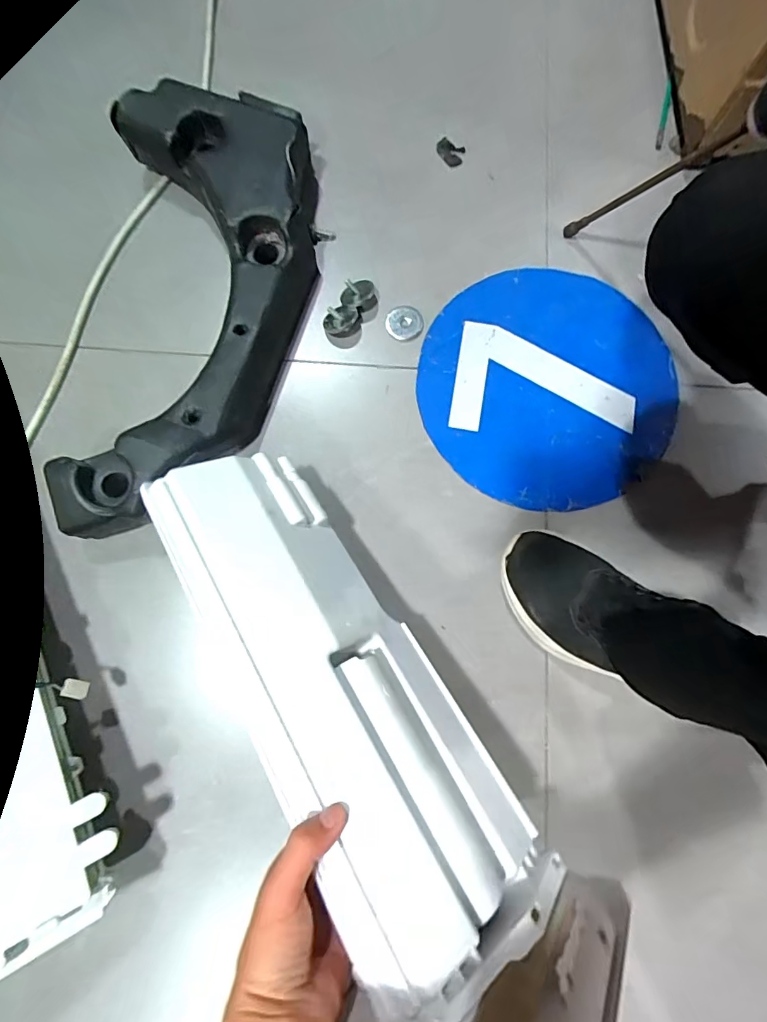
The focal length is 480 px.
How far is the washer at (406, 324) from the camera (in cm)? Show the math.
Edges: (384, 324), (423, 324)
Actual size ≈ 4.6 cm
Size in the image = 423 - 384 = 39 px
Depth = focal length · actual size / size in the image = 480 · 4.6 / 39 = 56.6 cm
